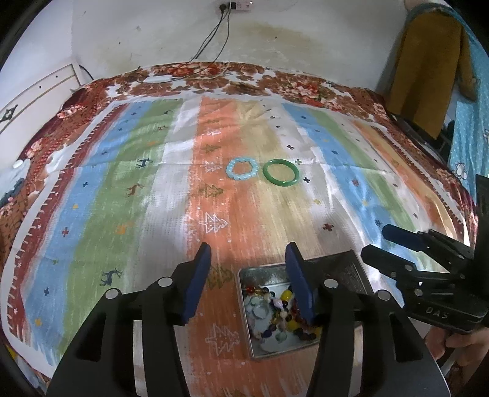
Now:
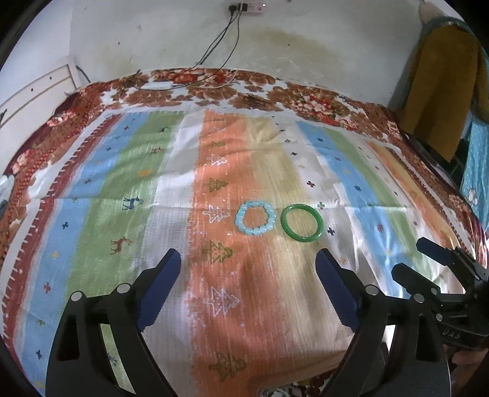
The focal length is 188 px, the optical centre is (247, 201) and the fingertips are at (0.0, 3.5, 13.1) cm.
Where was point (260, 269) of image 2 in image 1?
[245, 201]
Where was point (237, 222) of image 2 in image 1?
[227, 171]
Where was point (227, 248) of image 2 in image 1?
[219, 188]
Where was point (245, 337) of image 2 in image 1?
[231, 250]
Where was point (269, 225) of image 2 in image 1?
[253, 172]
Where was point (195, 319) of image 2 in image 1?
[191, 235]
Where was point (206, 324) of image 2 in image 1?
[200, 239]
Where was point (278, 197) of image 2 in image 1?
[261, 155]
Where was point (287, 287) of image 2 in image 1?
[267, 215]
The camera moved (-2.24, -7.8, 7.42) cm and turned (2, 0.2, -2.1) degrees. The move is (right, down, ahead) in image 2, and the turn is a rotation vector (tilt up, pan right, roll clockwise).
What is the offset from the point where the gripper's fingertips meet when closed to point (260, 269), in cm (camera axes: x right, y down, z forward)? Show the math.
In image 1: (245, 201)
Lens distortion: small
Without the rotation = (245, 201) rotated by (-2, -0.2, 2.1) degrees = (244, 207)
Parallax in y = 207 − 269 = -62 px
Pixels from centre = 207 − 201 = 6 px
Depth = (focal length × move down − pixels from centre × move ahead) / parallax = (188 × (-7.8) − 6 × 7.42) / (-62) = (-1466.4 − 44.52) / (-62) = -1510.92 / (-62) = 24.4 cm
Right of the camera ≈ 1.8 cm
Down from the camera ≈ 9.2 cm
Offset = (right, down, depth) − fingertips = (1.8, 9.2, 24.4) − (0.0, 3.5, 13.1) = (1.8, 5.7, 11.3) cm
Between the fingers? no
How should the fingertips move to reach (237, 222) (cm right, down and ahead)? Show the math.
In image 1: (227, 171)
Lens distortion: small
Without the rotation = (227, 171) rotated by (-2, -0.2, 2.1) degrees = (227, 177)
Parallax in y = 177 − 222 = -45 px
Pixels from centre = 177 − 201 = -24 px
Depth = (focal length × move down − pixels from centre × move ahead) / parallax = (188 × (-7.8) − (-24) × 7.42) / (-45) = (-1466.4 − (-178.08)) / (-45) = -1288.32 / (-45) = 28.6 cm
Right of the camera = (x − centre x) × depth / focal length = (237 − 247) × 28.6 / 188 = -1.5 cm
Down from the camera = (y − centre y) × depth / focal length = (222 − 201) × 28.6 / 188 = 3.2 cm
Offset = (right, down, depth) − fingertips = (-1.5, 3.2, 28.6) − (0.0, 3.5, 13.1) = (-1.5, -0.3, 15.5) cm
Between the fingers? no
